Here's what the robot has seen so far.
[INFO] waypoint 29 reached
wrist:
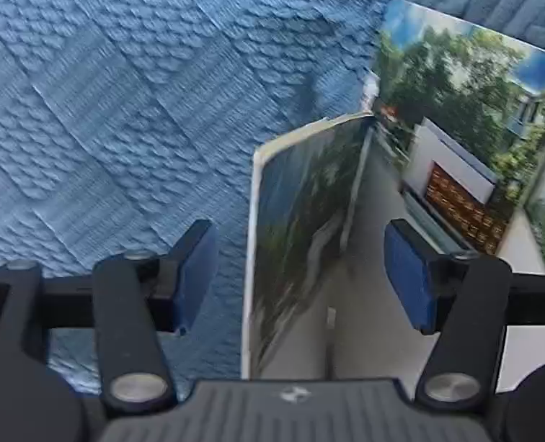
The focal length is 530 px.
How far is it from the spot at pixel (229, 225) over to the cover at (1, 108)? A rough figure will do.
170 millimetres
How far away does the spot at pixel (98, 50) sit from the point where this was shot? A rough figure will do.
298 millimetres
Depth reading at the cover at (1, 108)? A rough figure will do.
308 millimetres
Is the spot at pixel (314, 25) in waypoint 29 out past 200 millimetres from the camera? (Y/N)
Y
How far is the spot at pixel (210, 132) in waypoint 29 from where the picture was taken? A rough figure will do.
329 millimetres
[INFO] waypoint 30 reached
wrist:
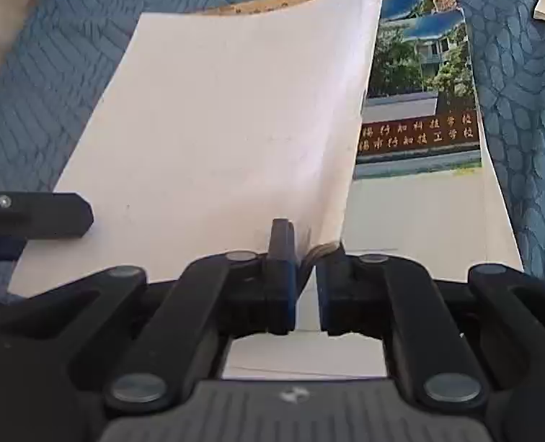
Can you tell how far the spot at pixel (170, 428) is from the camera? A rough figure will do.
56 millimetres
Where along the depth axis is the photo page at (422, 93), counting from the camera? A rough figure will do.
227 millimetres
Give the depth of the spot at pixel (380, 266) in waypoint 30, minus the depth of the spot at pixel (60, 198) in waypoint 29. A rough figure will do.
-240 millimetres
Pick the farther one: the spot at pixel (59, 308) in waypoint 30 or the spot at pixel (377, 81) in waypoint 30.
The spot at pixel (377, 81) in waypoint 30
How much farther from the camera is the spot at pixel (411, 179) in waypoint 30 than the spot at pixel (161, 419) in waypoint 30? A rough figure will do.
162 millimetres
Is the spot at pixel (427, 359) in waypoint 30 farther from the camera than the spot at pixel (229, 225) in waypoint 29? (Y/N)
N
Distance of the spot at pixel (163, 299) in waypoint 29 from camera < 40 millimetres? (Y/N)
N
